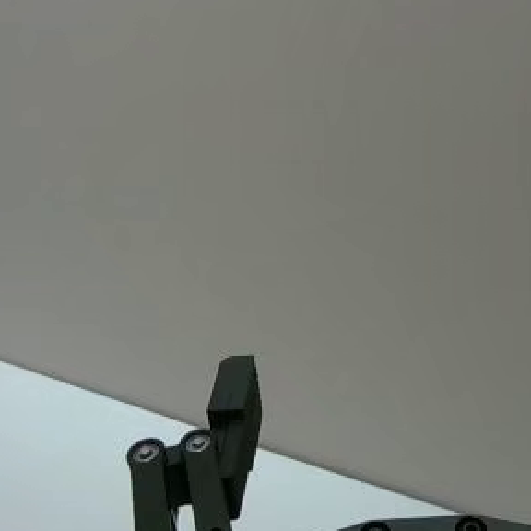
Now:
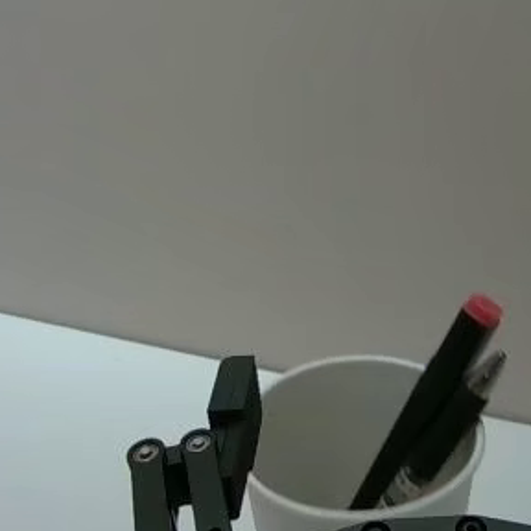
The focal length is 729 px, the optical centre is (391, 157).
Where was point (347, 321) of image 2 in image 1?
[428, 431]
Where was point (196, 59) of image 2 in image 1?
[272, 132]
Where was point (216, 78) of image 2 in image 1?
[294, 153]
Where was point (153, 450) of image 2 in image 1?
on the gripper
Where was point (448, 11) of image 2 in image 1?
out of view
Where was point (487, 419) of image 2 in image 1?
out of view
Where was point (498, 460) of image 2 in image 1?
out of view
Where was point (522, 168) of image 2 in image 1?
out of view
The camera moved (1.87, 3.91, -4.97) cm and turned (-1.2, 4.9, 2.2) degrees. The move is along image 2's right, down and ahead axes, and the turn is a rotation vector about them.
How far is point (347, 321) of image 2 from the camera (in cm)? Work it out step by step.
Match in image 1: (428, 431)
Lens distortion: small
Without the rotation = (428, 431) rotated by (1.2, -4.9, -2.2) degrees = (376, 413)
Disparity in y = 413 - 321 = 92 px
Pixels from centre = 413 - 157 = 256 px
Depth = (focal length · move down - pixels from centre · move ahead) / disparity = (729 · 3.91 - 256 · (-4.97)) / 92 = (2850.39 - (-1272.32)) / 92 = 4122.71 / 92 = 44.8 cm
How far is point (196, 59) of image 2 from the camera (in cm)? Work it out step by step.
Match in image 1: (272, 132)
Lens distortion: small
Without the rotation = (272, 132) rotated by (1.2, -4.9, -2.2) degrees = (206, 122)
Disparity in y = 122 - 59 = 63 px
Pixels from centre = 122 - 157 = -35 px
Depth = (focal length · move down - pixels from centre · move ahead) / disparity = (729 · 3.91 - (-35) · (-4.97)) / 63 = (2850.39 - 173.95) / 63 = 2676.44 / 63 = 42.5 cm
